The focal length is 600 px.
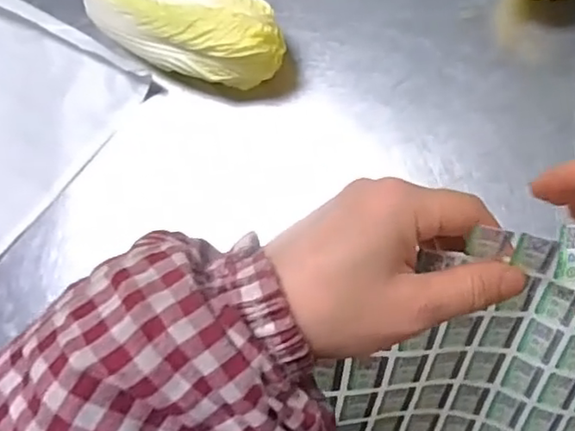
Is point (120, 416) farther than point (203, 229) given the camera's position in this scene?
No

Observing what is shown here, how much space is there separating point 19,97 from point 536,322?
20.97 inches

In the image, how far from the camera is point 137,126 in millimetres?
602

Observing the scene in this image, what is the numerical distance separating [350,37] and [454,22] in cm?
10.6

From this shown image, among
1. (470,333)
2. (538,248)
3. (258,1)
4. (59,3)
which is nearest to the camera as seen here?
(538,248)

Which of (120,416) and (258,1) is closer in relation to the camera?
(120,416)

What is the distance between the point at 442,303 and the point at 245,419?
0.267 ft

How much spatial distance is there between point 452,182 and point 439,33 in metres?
0.150

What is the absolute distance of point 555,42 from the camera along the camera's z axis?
0.536 metres

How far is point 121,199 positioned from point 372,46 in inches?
10.50

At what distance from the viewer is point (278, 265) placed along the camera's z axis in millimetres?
228

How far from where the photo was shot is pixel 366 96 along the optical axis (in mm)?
572

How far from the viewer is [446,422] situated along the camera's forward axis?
337mm

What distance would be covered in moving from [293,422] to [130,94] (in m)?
0.454

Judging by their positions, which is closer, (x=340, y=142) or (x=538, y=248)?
(x=538, y=248)

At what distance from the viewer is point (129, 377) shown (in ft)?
0.673

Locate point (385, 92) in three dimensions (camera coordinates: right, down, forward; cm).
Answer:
(9.6, -11.8, 57.0)

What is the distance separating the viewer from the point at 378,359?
292 millimetres

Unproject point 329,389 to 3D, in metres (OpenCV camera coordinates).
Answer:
(0.023, 0.081, 0.300)

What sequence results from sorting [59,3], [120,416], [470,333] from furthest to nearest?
[59,3] → [470,333] → [120,416]

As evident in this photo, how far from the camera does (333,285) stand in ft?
0.739

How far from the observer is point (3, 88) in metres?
0.643

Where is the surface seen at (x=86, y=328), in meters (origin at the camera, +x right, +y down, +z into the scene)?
(-0.057, 0.033, 0.213)
